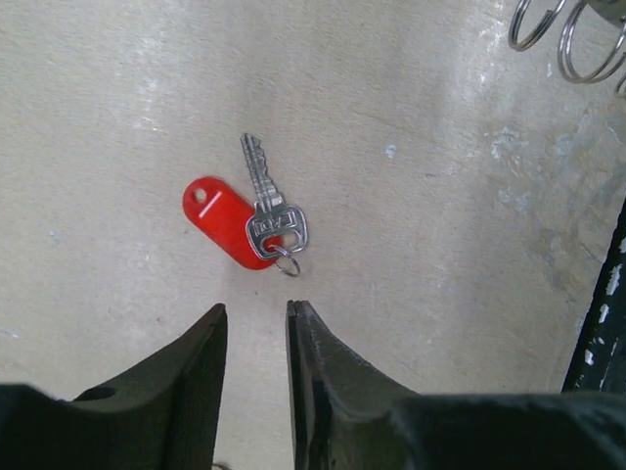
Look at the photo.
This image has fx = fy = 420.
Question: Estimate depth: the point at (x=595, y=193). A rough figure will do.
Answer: 18 cm

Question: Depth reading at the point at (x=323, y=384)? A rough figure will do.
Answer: 8 cm

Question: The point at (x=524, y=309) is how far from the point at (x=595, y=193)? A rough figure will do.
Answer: 5 cm

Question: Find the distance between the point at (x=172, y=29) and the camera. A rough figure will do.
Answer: 17 cm

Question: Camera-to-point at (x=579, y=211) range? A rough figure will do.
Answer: 18 cm

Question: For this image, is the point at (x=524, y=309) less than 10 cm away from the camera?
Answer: no

